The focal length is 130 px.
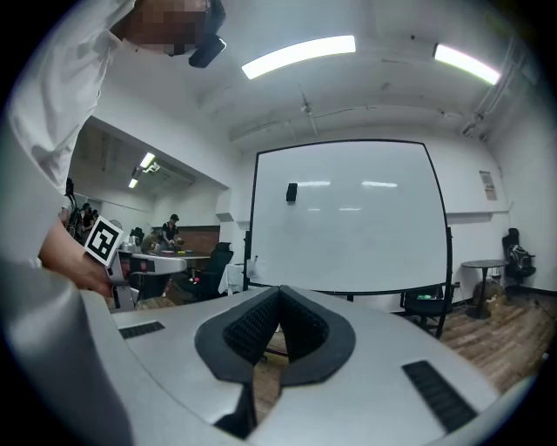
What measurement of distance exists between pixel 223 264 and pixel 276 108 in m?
2.817

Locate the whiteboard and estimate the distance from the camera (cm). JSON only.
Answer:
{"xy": [348, 219], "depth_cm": 64.3}

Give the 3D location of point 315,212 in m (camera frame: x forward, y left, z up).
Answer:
(0.708, -0.199, 0.043)

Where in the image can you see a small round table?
(483, 266)

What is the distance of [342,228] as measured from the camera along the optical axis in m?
0.645

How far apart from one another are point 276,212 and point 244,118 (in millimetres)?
2486

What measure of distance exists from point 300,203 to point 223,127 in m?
2.730

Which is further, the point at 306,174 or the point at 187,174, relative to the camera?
the point at 187,174

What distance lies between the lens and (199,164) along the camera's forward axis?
6.411 ft

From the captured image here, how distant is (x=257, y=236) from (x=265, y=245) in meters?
0.080

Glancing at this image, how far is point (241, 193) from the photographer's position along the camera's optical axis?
2.690 metres

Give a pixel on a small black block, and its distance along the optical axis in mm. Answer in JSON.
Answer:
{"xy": [291, 192], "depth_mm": 735}

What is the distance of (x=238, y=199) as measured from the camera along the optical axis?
105.90 inches

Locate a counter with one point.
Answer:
(178, 255)

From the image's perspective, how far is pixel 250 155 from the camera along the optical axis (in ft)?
9.048

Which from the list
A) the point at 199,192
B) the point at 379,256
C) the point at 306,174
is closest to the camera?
the point at 379,256

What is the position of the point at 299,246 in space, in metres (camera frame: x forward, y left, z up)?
(0.703, -0.111, -0.142)

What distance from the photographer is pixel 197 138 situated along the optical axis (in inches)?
72.47

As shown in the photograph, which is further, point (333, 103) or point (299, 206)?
point (333, 103)

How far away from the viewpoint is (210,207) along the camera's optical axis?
3.045 metres

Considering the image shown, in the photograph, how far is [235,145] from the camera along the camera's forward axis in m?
2.649
